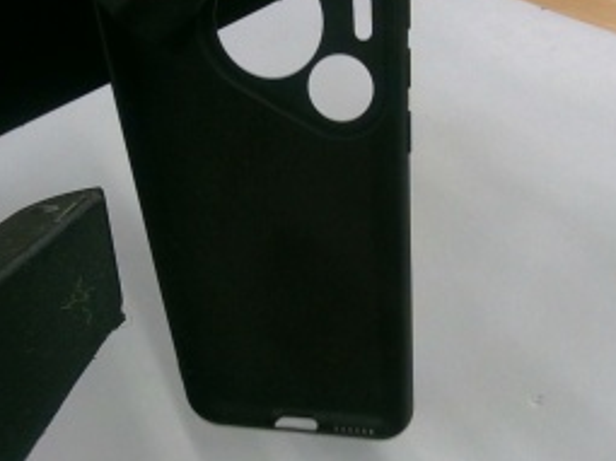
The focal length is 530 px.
### For this image, determine the depth of the case at (286, 225).
A. 280mm B. 985mm C. 525mm D. 149mm
D. 149mm

### Can you tell if the spot at (501, 370) is more than 100mm away from the camera?
A. Yes B. No
A. Yes

### Is the spot at (431, 150) or is the spot at (293, 269) the farther one from the camera?
A. the spot at (293, 269) B. the spot at (431, 150)
B. the spot at (431, 150)

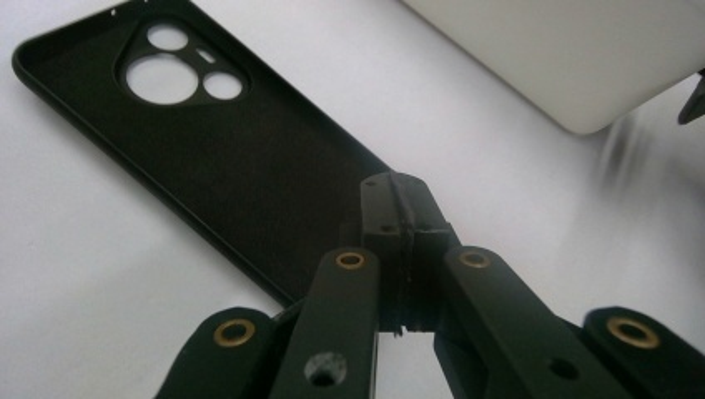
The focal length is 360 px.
### For this image, determine the depth of the case at (190, 140).
A. 322mm B. 149mm
B. 149mm

### Can you tell if the spot at (399, 303) is more than 190mm away from the camera?
A. No B. Yes
A. No

### Is the spot at (674, 158) or is the spot at (231, 205) the farther one from the camera?
A. the spot at (231, 205) B. the spot at (674, 158)
B. the spot at (674, 158)

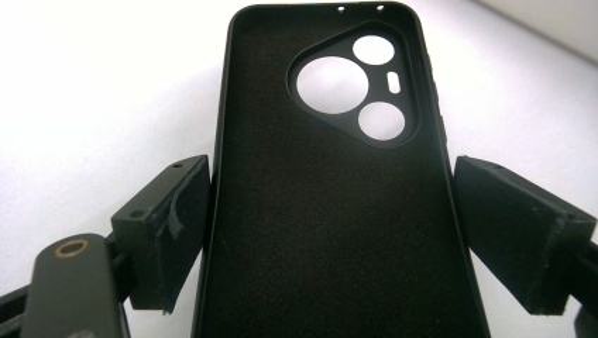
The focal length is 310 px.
### For this image, determine the depth of the spot at (385, 237).
A. 182mm B. 384mm C. 813mm D. 86mm
D. 86mm

### Can you tell if the spot at (254, 175) is more than 200mm away from the camera?
A. Yes B. No
B. No

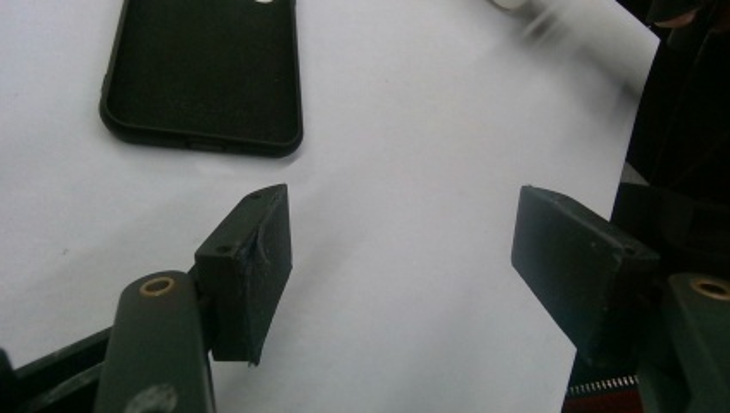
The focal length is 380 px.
### For this image, determine the depth of the spot at (565, 279).
A. 38mm B. 82mm C. 18mm
B. 82mm

### Can you tell if the phone at (207, 73) is more than 300mm away from the camera?
A. Yes B. No
B. No

